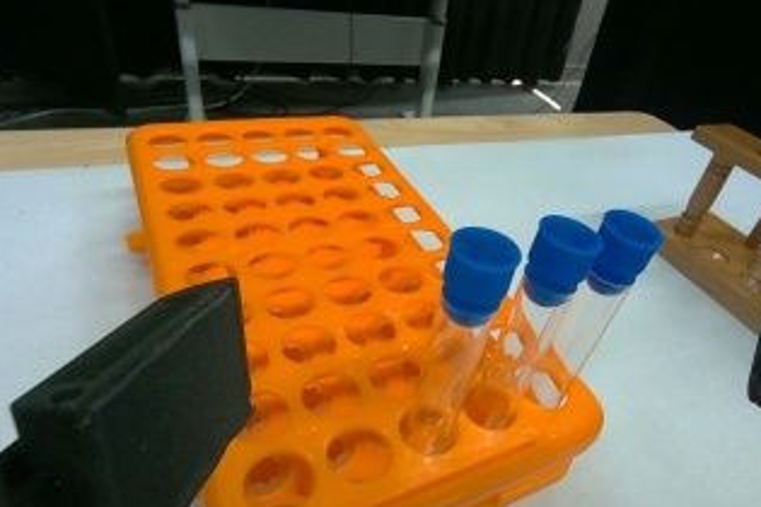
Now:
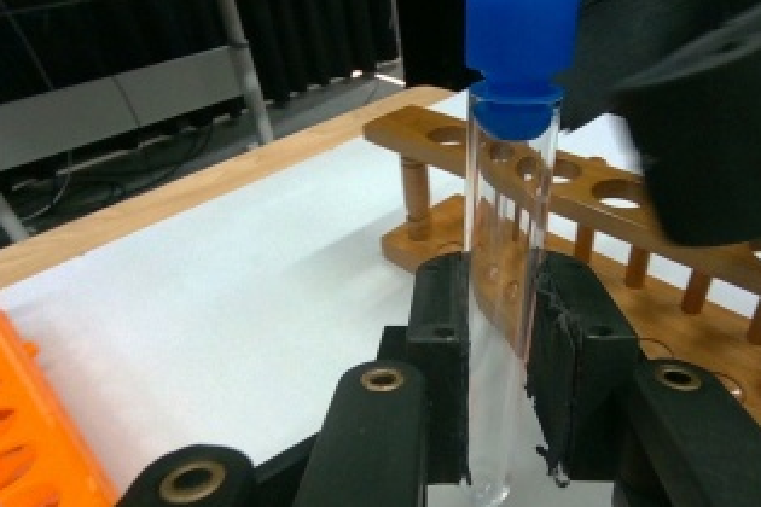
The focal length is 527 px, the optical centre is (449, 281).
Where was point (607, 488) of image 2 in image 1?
out of view
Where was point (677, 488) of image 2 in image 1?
on the gripper
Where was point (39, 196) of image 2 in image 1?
[216, 92]
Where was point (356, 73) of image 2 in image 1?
[516, 82]
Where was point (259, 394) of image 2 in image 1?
hidden
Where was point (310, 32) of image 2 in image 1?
[492, 31]
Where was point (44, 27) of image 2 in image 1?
out of view
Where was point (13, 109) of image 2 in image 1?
[238, 13]
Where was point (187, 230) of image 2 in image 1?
[470, 160]
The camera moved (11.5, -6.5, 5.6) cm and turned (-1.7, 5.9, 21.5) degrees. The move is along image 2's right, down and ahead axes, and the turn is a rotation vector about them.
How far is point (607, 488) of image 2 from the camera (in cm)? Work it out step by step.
Match in image 1: out of view, so can't triangulate
Estimated depth ≈ 20.0 cm
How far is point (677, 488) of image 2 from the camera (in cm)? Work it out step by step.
Match in image 1: it moves with the camera, so can't triangulate
Estimated depth ≈ 5.8 cm
